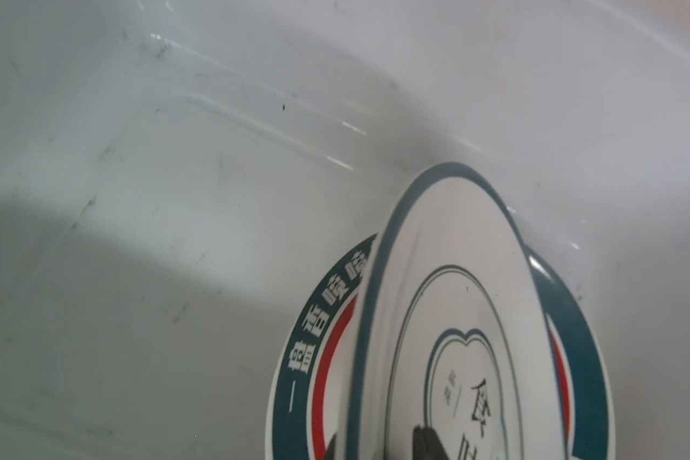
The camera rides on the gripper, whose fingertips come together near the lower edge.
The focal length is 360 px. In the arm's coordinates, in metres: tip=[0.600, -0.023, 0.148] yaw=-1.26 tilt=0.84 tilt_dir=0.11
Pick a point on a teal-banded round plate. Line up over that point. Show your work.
Teal-banded round plate: pixel (308, 372)
Going straight down, the gripper lands at: (383, 453)
Offset right in the image ≈ -0.019 m
Offset up in the image ≈ 0.021 m
Image right, in the arm's axes = (cos(yaw), sin(yaw)) = (cos(-1.26), sin(-1.26)) = (0.306, -0.952)
Image up, in the arm's axes = (-sin(yaw), cos(yaw)) = (0.952, 0.306)
Move = offset right × image right + offset up × image up = -0.019 × (0.306, -0.952) + 0.021 × (0.952, 0.306) = (0.014, 0.025) m
Target = tip + move = (0.600, -0.023) + (0.014, 0.025) = (0.614, 0.002) m
Distance to move = √(0.014² + 0.025²) = 0.029 m
Lined up already (within 0.02 m)? 0.029 ≥ 0.02, so no
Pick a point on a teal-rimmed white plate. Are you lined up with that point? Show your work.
Teal-rimmed white plate: pixel (459, 269)
Going straight down, the gripper lands at: (383, 453)
Offset right in the image ≈ 0.034 m
Offset up in the image ≈ 0.055 m
Image right, in the arm's axes = (cos(yaw), sin(yaw)) = (cos(-1.26), sin(-1.26)) = (0.306, -0.952)
Image up, in the arm's axes = (-sin(yaw), cos(yaw)) = (0.952, 0.306)
Move = offset right × image right + offset up × image up = 0.034 × (0.306, -0.952) + 0.055 × (0.952, 0.306) = (0.063, -0.016) m
Target = tip + move = (0.600, -0.023) + (0.063, -0.016) = (0.663, -0.039) m
Distance to move = √(0.063² + (-0.016)²) = 0.065 m
Lined up (within 0.02 m)? 0.065 ≥ 0.02, so no
